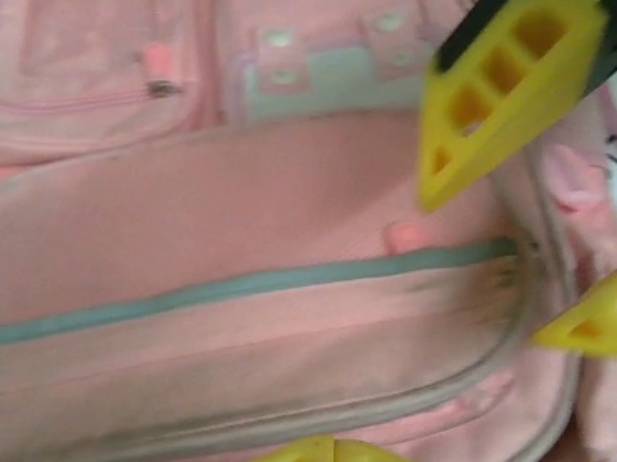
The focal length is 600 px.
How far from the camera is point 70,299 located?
0.225 metres

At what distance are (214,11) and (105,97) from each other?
0.086m

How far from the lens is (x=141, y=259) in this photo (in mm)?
235

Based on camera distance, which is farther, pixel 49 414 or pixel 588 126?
pixel 588 126

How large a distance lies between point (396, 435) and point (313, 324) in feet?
0.143

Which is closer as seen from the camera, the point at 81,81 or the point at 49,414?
the point at 49,414

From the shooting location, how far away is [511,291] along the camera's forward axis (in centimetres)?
19.5

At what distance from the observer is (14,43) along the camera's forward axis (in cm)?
32.1

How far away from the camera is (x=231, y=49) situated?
327 mm

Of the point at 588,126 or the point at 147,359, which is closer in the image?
the point at 147,359

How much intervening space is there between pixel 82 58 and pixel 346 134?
0.154 m

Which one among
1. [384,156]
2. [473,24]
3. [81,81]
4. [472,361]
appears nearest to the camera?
[473,24]

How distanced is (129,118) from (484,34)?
201 millimetres

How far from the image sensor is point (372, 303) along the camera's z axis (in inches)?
7.72

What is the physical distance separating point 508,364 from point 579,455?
0.111ft

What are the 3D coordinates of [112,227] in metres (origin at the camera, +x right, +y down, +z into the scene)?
(-0.081, -0.001, 0.248)

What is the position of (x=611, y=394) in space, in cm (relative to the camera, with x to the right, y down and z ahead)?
(9.4, 5.1, 18.1)

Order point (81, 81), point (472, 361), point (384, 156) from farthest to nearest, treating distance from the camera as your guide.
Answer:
point (81, 81) → point (384, 156) → point (472, 361)

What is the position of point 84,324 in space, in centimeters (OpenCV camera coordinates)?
(-7.8, 3.3, 21.0)

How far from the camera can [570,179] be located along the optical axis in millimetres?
249

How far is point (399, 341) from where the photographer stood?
185 mm

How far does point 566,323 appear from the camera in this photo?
0.139 metres

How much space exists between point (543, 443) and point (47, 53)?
0.981ft
